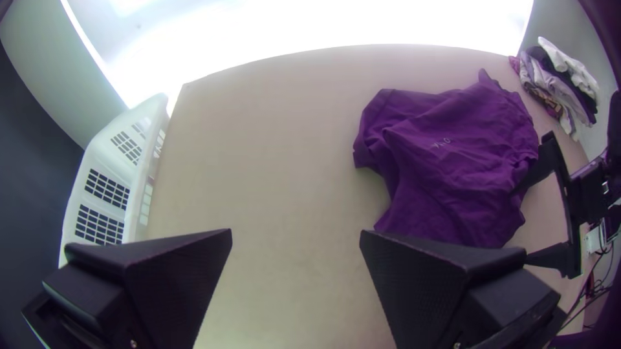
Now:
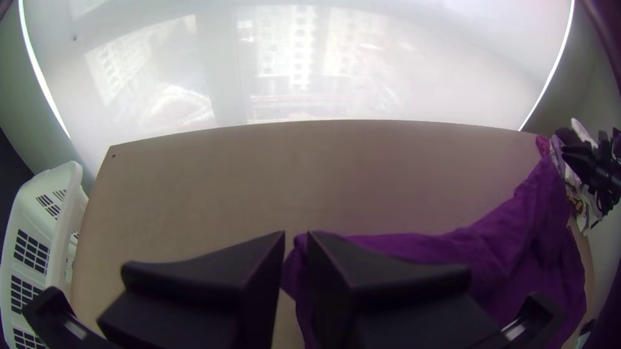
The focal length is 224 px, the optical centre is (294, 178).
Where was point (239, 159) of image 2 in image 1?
[270, 70]
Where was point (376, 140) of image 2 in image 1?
[349, 54]
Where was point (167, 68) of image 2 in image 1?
[212, 39]
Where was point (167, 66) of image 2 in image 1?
[213, 38]
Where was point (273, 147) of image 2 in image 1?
[288, 63]
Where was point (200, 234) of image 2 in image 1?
[252, 100]
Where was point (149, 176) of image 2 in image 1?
[217, 87]
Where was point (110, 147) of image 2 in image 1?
[184, 84]
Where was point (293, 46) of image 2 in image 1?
[295, 14]
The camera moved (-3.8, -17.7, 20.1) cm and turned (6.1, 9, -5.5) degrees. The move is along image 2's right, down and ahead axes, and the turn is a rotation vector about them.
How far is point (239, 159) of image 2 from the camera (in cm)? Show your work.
Match in image 1: (270, 70)
Lens distortion: too large to triangulate
Depth ≈ 26.8 cm
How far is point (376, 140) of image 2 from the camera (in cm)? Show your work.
Match in image 1: (349, 54)
Lens distortion: too large to triangulate
Depth ≈ 29.8 cm
